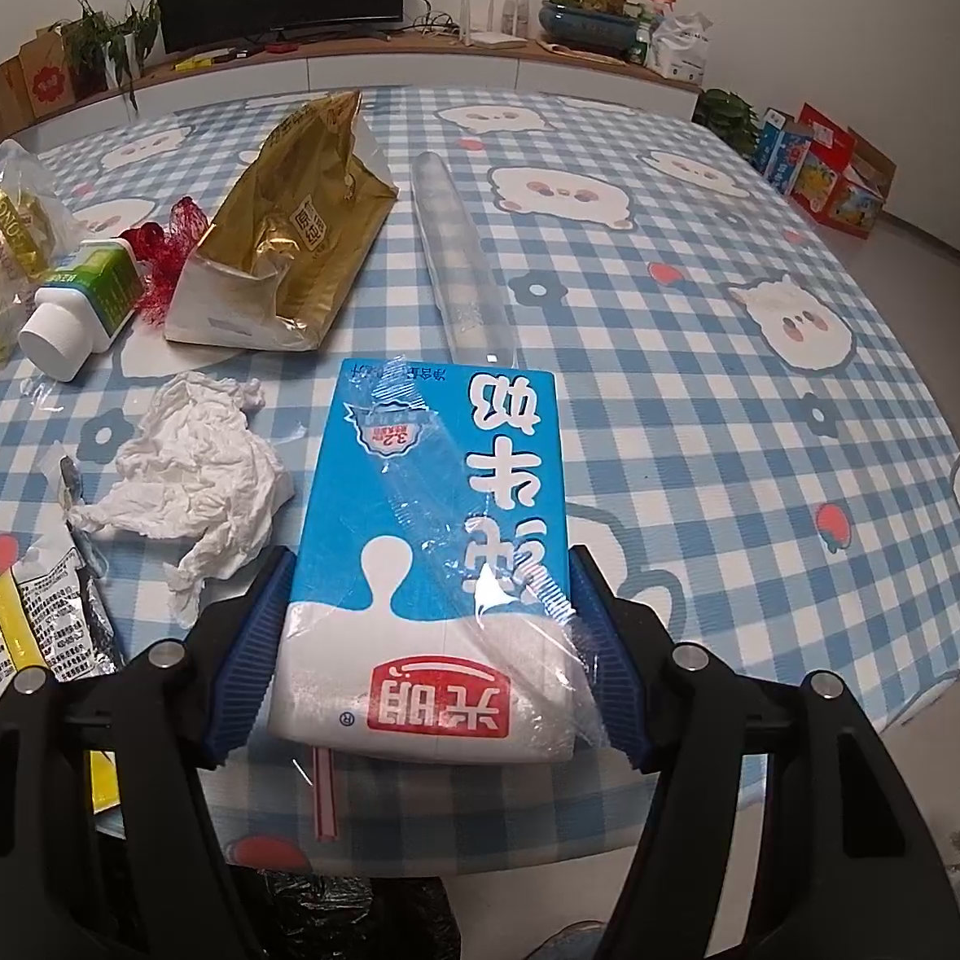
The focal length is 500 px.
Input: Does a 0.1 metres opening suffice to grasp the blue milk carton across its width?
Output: Yes.
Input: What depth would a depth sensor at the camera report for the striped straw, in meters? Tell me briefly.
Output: It's roughly 0.085 metres from the lens.
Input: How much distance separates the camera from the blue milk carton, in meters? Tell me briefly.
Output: Roughly 0.112 metres.
